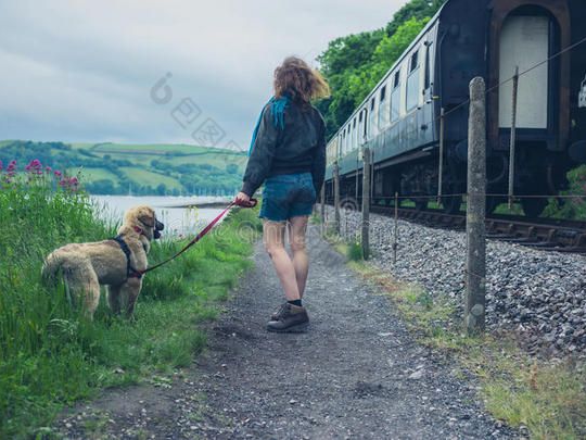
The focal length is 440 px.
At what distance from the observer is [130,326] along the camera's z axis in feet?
11.2

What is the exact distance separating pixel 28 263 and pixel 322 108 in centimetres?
3721

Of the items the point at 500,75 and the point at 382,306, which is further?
the point at 500,75

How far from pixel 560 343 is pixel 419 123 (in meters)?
6.25

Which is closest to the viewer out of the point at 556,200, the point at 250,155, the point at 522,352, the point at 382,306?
the point at 522,352

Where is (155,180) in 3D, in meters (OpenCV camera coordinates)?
(-17.47, -4.97, 56.40)

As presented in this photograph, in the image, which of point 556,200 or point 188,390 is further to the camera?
point 556,200

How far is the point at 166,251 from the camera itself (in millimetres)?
6169

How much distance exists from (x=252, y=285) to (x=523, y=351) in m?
3.59

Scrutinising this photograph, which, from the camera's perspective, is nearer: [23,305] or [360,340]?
[23,305]

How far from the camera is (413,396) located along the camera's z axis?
8.76 feet

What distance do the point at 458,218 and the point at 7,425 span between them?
8.52 metres

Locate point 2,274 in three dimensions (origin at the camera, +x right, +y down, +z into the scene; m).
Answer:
(-2.08, 0.39, 3.19)

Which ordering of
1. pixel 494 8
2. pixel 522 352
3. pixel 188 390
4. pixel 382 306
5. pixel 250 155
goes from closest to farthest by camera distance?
pixel 188 390 → pixel 522 352 → pixel 250 155 → pixel 382 306 → pixel 494 8

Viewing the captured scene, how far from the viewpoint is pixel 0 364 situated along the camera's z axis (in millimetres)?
2044

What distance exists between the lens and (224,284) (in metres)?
5.45

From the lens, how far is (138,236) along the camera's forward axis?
3629 millimetres

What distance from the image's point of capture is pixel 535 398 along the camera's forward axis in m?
2.41

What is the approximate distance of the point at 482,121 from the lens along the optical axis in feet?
12.0

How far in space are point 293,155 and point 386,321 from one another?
6.01ft

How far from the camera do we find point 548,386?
8.31ft

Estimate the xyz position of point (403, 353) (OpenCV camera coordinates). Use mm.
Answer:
(846, 1025, 3394)

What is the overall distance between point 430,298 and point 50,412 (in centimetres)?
372
